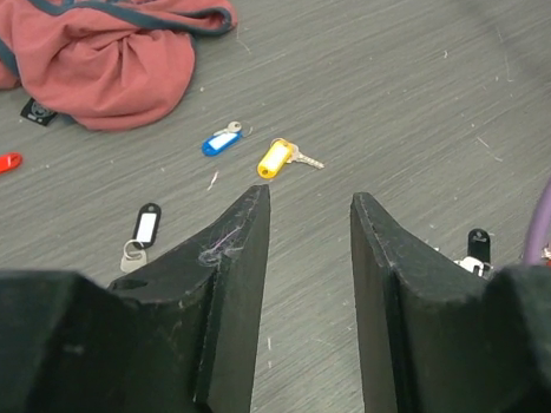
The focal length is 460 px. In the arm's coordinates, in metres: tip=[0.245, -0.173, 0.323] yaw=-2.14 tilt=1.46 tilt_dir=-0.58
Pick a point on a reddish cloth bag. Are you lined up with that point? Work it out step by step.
Reddish cloth bag: pixel (92, 48)
Spot straight below the gripper: (290, 353)
Offset right in the image ~ -0.224 m
Offset up in the image ~ 0.287 m
Image right, in the arm's axes = (cos(yaw), sin(yaw)) = (cos(-2.14), sin(-2.14)) = (-0.539, -0.842)
Image up, in the arm's axes = (-sin(yaw), cos(yaw)) = (0.842, -0.539)
Move = offset right * image right + offset up * image up = -0.224 * (-0.539, -0.842) + 0.287 * (0.842, -0.539) = (0.362, 0.034) m
Goal = tip + move = (0.245, -0.173) + (0.362, 0.034) = (0.607, -0.139) m
Length of the move = sqrt(0.362**2 + 0.034**2) = 0.364 m
Lined up (within 0.02 m)? 0.364 >= 0.02, so no
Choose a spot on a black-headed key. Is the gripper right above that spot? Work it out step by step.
Black-headed key: pixel (145, 225)
Spot straight below the gripper: (290, 353)
Offset right in the image ~ -0.147 m
Offset up in the image ~ 0.113 m
Image right, in the arm's axes = (cos(yaw), sin(yaw)) = (cos(-2.14), sin(-2.14)) = (-0.539, -0.842)
Image up, in the arm's axes = (-sin(yaw), cos(yaw)) = (0.842, -0.539)
Move = offset right * image right + offset up * image up = -0.147 * (-0.539, -0.842) + 0.113 * (0.842, -0.539) = (0.174, 0.063) m
Goal = tip + move = (0.245, -0.173) + (0.174, 0.063) = (0.419, -0.110) m
Length of the move = sqrt(0.174**2 + 0.063**2) = 0.185 m
Lined up (within 0.02 m)? 0.185 >= 0.02, so no
